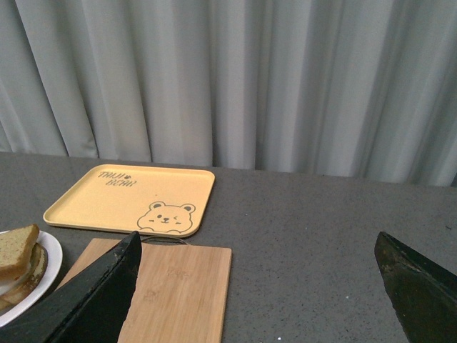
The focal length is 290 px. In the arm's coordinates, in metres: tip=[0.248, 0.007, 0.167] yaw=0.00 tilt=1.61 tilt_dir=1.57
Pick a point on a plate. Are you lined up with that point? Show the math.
Plate: at (53, 266)
Spot straight below the gripper: below the picture
Offset right in the picture: about -0.277 m
Offset up in the picture: about 0.230 m
Picture right, in the arm's axes = (cos(yaw), sin(yaw)) = (cos(0.00), sin(0.00)) = (1.000, 0.000)
Picture up, in the arm's axes = (-sin(yaw), cos(yaw)) = (0.000, 1.000)
Move = offset right * picture right + offset up * picture up = -0.277 * (1.000, 0.000) + 0.230 * (0.000, 1.000) = (-0.277, 0.230) m
New position = tip + move = (0.248, 0.007) + (-0.277, 0.230) = (-0.029, 0.237) m
Length of the move = sqrt((-0.277)^2 + 0.230^2) = 0.360 m
Lined up (within 0.02 m)? 0.360 >= 0.02, so no
